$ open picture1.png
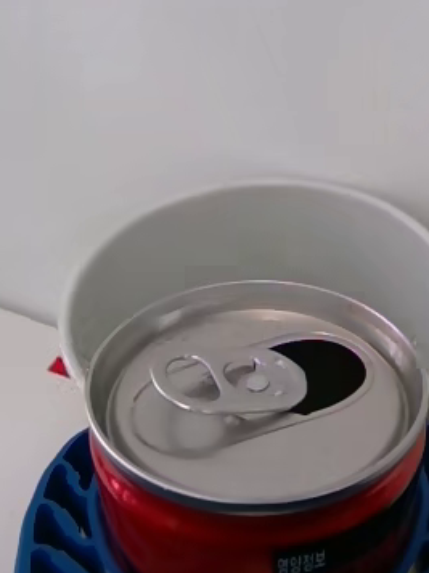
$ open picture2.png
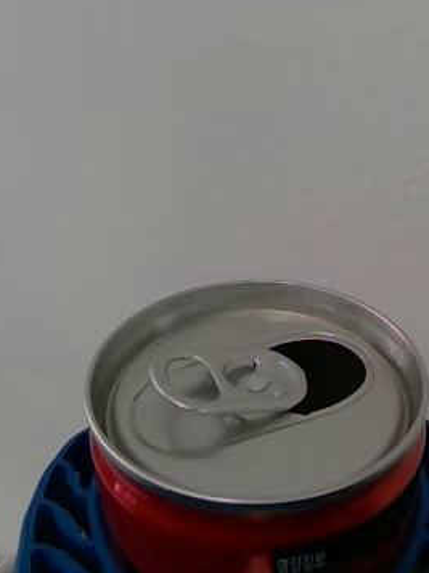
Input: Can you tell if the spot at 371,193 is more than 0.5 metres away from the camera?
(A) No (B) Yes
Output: (A) No
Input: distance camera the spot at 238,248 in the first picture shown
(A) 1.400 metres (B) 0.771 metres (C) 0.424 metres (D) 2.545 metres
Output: (C) 0.424 metres
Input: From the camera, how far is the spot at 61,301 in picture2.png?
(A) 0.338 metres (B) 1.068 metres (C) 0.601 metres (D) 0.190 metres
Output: (A) 0.338 metres
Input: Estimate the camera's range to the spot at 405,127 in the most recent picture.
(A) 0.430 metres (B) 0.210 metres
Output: (B) 0.210 metres
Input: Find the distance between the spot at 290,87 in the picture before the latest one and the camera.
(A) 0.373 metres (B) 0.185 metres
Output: (A) 0.373 metres
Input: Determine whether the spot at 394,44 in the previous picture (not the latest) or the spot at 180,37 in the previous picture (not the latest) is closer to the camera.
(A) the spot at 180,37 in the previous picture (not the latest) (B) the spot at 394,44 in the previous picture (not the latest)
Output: (B) the spot at 394,44 in the previous picture (not the latest)
